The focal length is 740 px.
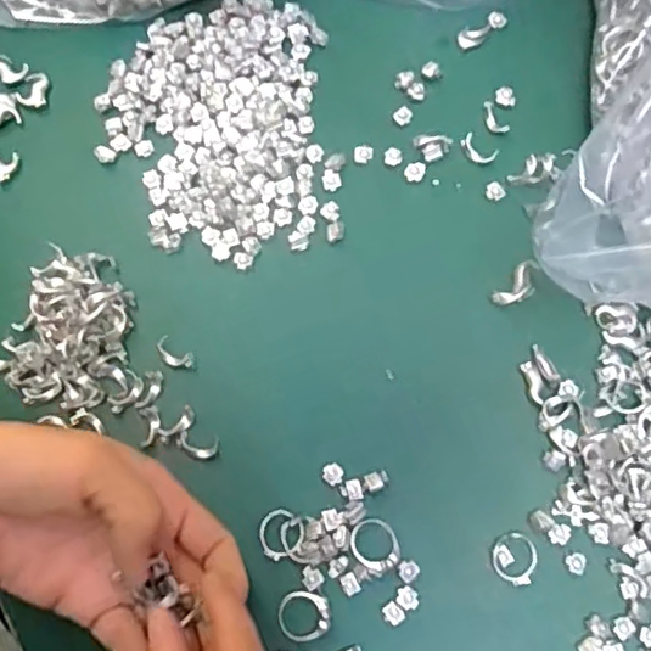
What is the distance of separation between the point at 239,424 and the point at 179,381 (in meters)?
0.035

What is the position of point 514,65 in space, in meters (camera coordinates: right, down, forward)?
(0.098, -0.136, 0.401)

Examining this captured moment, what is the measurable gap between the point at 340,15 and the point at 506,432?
0.238 m

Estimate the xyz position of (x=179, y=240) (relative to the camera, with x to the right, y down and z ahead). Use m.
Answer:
(-0.073, -0.042, 0.366)

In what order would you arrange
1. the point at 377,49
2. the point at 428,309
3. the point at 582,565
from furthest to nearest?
1. the point at 377,49
2. the point at 428,309
3. the point at 582,565

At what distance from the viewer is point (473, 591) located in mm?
323

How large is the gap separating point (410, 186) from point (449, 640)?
217 millimetres

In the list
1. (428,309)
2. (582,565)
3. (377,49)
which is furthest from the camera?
(377,49)

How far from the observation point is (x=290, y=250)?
1.209ft

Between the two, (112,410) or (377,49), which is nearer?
(112,410)

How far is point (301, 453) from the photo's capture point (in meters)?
0.340

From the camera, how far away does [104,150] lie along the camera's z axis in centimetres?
37.6

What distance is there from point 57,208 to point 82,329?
2.82 inches

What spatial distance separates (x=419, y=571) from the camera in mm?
323

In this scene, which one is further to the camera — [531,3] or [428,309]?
[531,3]

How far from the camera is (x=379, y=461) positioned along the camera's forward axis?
1.107 ft

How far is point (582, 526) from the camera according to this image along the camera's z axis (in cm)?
33.2

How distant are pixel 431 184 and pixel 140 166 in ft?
0.486

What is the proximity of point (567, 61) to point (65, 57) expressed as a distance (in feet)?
0.865

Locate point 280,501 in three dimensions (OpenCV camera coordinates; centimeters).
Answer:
(-2.1, 8.1, 33.1)

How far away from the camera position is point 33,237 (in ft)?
1.195

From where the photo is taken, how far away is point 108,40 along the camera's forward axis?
15.58 inches

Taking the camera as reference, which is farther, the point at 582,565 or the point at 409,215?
the point at 409,215
